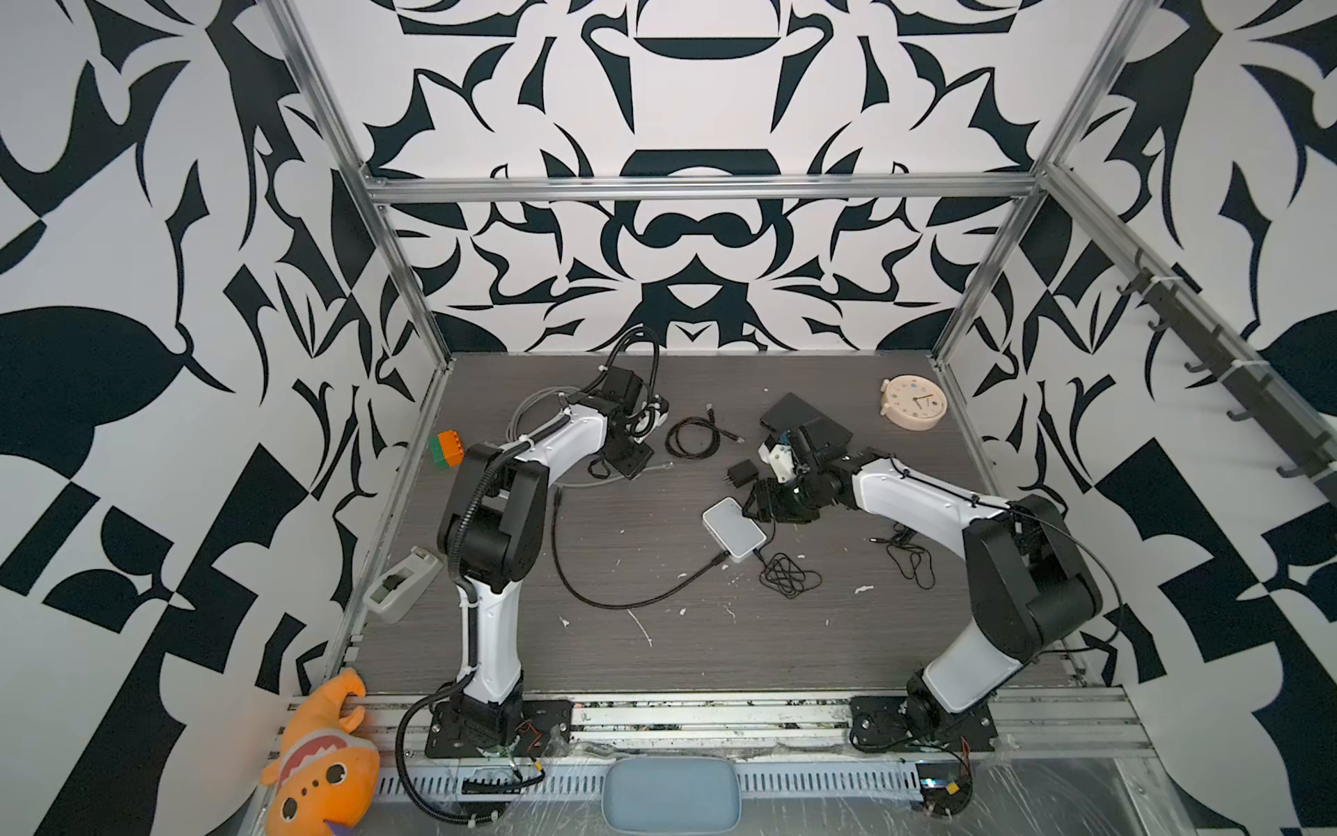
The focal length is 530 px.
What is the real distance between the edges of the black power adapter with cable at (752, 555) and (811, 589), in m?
0.11
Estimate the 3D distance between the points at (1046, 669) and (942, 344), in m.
0.71
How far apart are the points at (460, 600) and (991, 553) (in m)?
0.53
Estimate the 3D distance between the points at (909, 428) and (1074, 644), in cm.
45.4
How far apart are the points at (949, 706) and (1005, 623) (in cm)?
22.8
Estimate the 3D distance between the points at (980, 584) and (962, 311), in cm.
86.5
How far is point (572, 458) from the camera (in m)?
0.66
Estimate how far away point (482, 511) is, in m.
0.56
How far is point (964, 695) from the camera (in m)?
0.61
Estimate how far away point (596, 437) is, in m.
0.71
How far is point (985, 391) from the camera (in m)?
1.14
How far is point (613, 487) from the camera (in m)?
1.02
